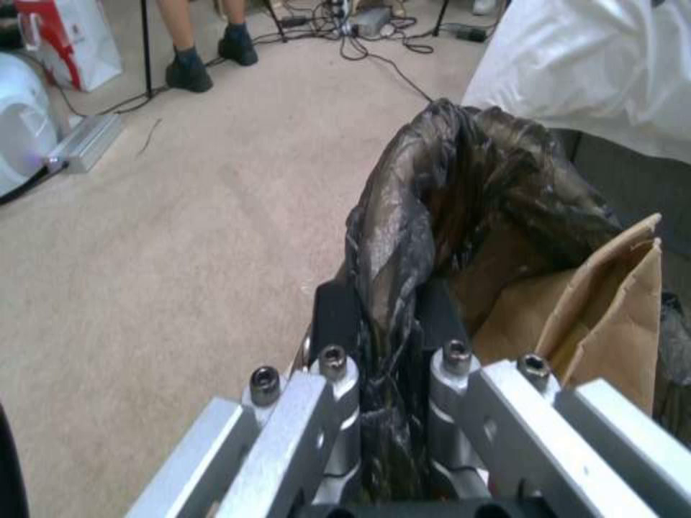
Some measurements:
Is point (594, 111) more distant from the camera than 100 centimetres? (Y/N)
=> N.
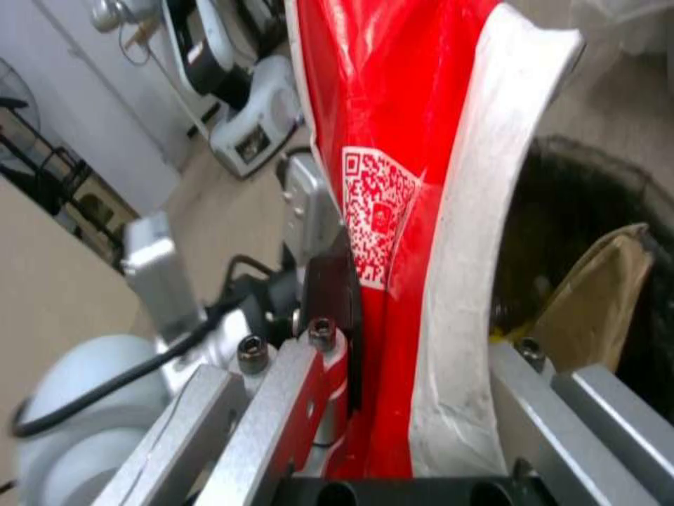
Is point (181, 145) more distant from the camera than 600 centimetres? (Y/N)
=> N.
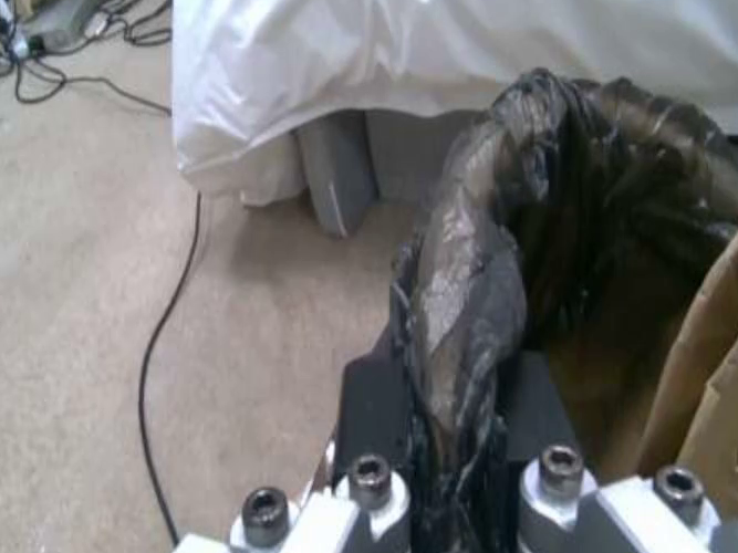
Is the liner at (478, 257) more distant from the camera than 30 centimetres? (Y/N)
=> N.
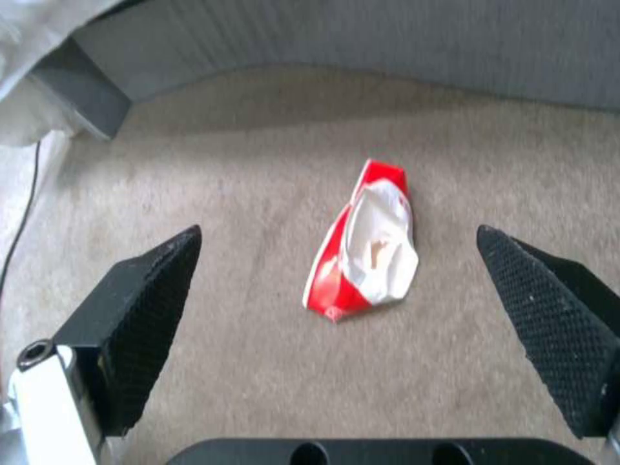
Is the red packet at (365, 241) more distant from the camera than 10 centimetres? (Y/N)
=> Y.
